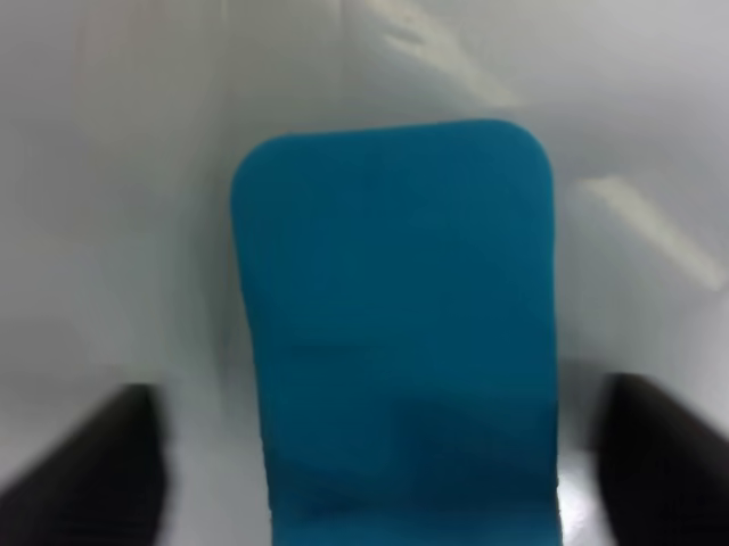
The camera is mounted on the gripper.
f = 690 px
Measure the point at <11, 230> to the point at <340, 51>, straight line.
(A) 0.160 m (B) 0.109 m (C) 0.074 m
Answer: C
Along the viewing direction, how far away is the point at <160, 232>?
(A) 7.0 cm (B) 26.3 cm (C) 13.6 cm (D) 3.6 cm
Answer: C
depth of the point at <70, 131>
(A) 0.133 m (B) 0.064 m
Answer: A
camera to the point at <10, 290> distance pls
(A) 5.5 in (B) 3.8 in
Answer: A
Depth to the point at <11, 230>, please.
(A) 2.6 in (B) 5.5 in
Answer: B
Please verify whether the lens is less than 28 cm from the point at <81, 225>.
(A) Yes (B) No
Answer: A
